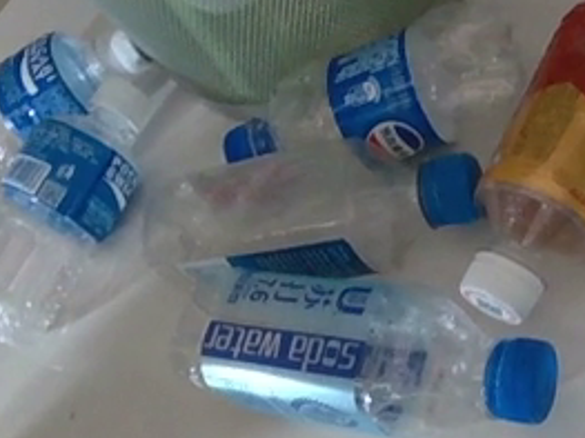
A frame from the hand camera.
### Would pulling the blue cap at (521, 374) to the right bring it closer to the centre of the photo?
no

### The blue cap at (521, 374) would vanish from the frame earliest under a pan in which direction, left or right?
left

